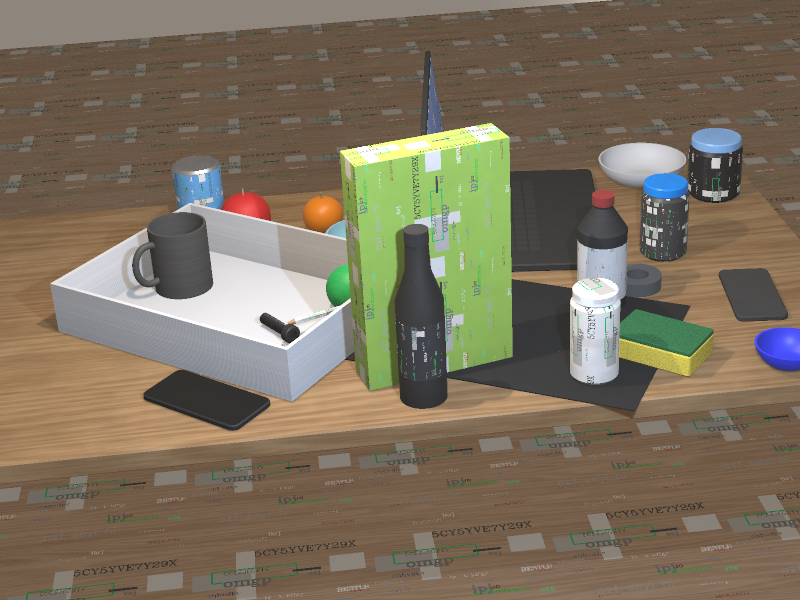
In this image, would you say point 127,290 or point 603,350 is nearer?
point 603,350

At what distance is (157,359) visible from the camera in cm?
190.7

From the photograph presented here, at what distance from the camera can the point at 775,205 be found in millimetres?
4460

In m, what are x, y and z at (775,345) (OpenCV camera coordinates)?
(0.484, 0.059, 1.847)

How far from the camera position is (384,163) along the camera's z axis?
1683 millimetres

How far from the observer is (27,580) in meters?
2.993

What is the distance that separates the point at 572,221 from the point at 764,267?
0.303 meters

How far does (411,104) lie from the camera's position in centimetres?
542.5

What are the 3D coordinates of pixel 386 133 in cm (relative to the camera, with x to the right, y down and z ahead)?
(-4.9, -60.0, 517.0)

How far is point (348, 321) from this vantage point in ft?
6.156

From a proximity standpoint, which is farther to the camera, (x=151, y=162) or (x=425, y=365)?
(x=151, y=162)

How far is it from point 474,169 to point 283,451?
413 millimetres

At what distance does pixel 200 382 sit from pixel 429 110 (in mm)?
552

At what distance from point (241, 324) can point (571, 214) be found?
1.867 ft

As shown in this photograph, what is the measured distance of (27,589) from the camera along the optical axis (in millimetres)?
2967

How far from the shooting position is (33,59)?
6149mm

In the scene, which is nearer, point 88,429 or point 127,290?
point 88,429
